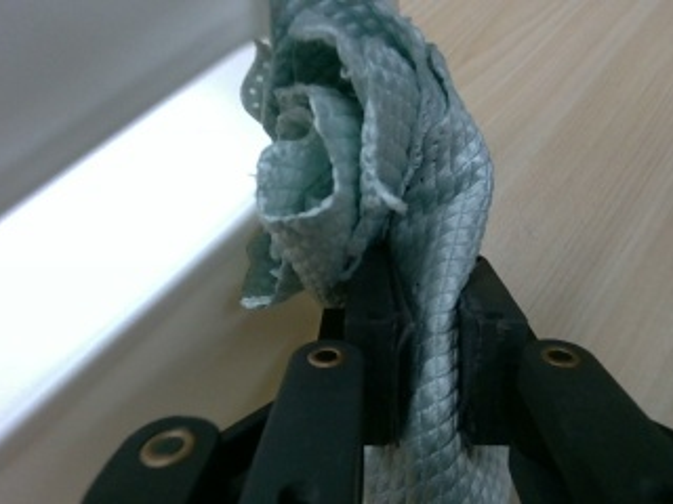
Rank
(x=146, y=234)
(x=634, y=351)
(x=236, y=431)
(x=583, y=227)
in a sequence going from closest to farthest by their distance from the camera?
(x=236, y=431) → (x=634, y=351) → (x=583, y=227) → (x=146, y=234)

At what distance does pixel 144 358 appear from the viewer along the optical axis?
17.6cm

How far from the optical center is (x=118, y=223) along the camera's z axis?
21.5 cm

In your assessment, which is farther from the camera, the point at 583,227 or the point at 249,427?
the point at 583,227

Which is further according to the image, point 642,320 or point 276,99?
point 642,320

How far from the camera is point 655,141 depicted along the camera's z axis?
17.9 cm

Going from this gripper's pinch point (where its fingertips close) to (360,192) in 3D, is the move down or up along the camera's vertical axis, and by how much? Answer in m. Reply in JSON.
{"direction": "up", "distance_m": 0.020}

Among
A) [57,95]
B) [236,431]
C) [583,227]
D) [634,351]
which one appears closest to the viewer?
[236,431]

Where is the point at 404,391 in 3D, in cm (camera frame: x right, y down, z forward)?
(1.2, 2.5, 8.1)

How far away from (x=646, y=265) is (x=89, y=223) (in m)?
0.234

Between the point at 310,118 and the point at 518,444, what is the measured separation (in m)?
0.070

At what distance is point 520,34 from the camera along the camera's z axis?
235 mm

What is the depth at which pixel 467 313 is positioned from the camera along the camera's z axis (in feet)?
0.252

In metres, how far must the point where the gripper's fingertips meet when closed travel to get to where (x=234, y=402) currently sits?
0.085

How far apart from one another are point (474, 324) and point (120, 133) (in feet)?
0.796

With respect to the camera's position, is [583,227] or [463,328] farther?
[583,227]

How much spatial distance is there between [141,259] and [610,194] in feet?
0.634

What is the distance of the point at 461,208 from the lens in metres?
0.088

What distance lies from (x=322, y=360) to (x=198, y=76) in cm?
24.4

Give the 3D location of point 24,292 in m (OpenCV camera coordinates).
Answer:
(-0.133, 0.018, 0.207)

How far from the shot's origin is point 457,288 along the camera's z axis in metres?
0.084

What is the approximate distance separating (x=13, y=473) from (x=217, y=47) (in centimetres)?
22.8

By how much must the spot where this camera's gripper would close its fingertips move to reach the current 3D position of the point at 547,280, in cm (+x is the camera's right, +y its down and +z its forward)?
(5.5, 0.3, 4.5)

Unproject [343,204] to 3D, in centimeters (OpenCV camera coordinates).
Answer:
(0.2, -0.9, 9.0)

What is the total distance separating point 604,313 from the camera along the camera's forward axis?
146 mm

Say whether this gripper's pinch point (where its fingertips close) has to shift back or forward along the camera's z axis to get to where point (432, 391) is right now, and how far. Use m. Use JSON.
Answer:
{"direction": "back", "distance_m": 0.034}

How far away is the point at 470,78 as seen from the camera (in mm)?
223
